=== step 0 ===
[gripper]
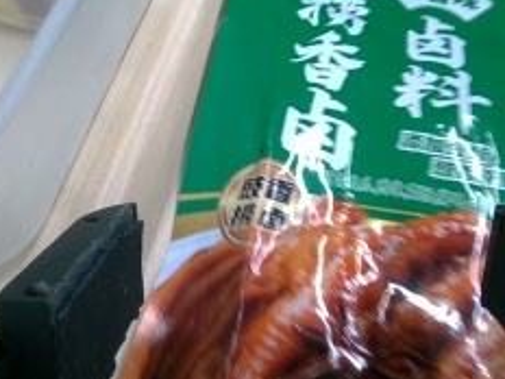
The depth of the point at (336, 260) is one hundred twenty-seven millimetres.
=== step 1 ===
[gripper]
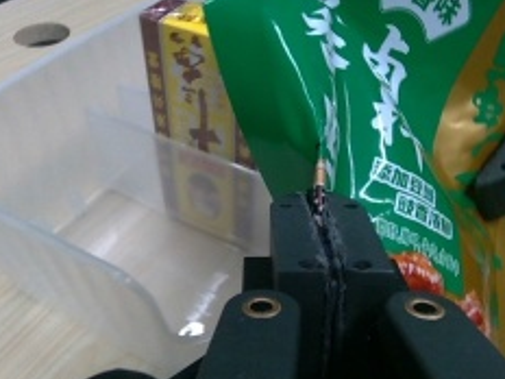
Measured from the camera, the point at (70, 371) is two hundred twenty millimetres away.
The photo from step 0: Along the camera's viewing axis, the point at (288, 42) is one hundred sixty-two millimetres out.
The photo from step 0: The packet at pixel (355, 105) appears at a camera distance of one hundred fifty-two millimetres.
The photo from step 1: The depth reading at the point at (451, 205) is one hundred fifty-nine millimetres.
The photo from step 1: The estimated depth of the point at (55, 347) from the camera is two hundred twenty-nine millimetres.
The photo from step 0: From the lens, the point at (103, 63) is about one hundred forty-one millimetres away.
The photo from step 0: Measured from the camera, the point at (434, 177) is one hundred forty-one millimetres away.
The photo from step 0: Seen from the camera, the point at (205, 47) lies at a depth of one hundred sixty-six millimetres.
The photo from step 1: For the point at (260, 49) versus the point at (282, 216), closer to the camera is the point at (282, 216).
